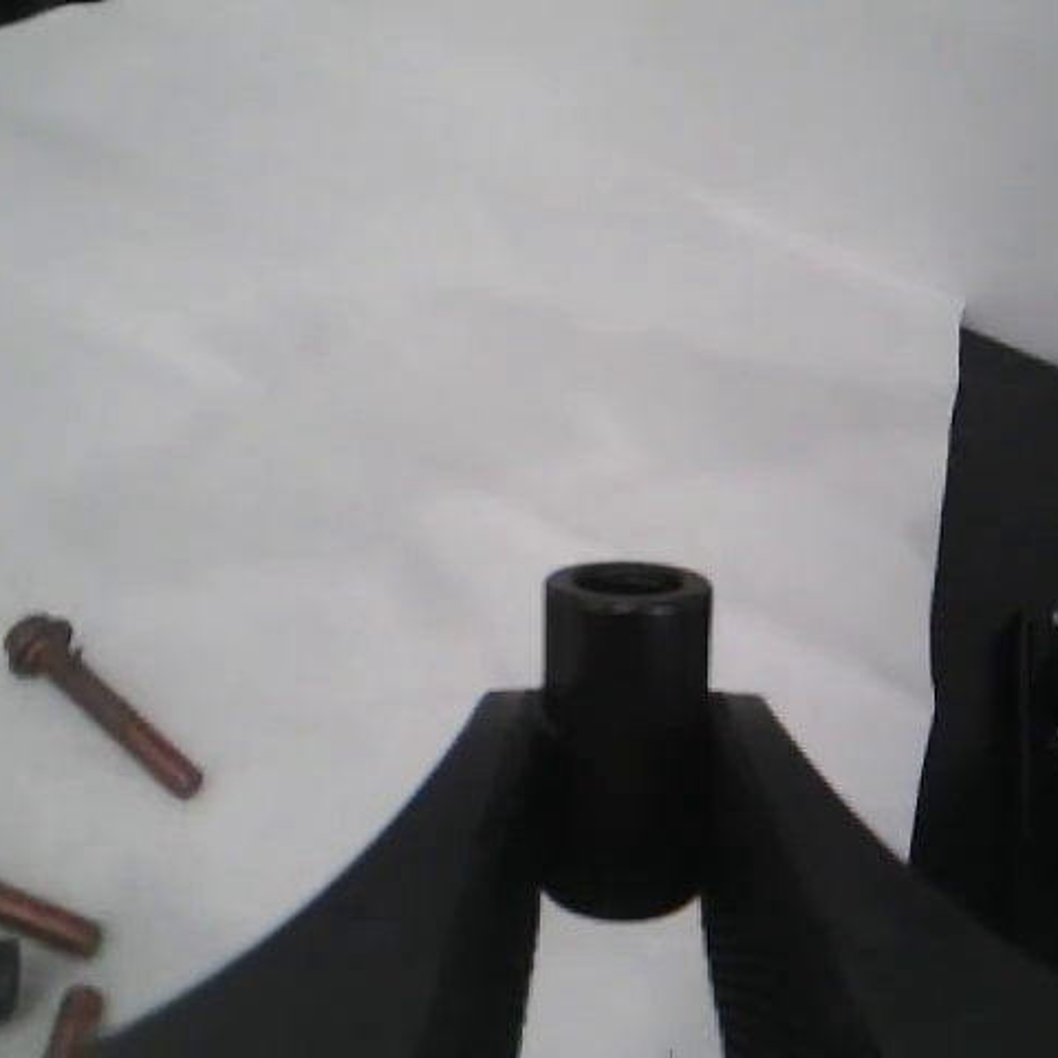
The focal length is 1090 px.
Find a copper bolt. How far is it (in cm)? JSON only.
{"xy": [36, 644], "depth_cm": 30.2}
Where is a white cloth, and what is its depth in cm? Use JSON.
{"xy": [311, 347], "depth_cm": 45.0}
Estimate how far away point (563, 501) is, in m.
0.435
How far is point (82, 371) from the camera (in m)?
0.411
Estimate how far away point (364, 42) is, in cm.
63.0
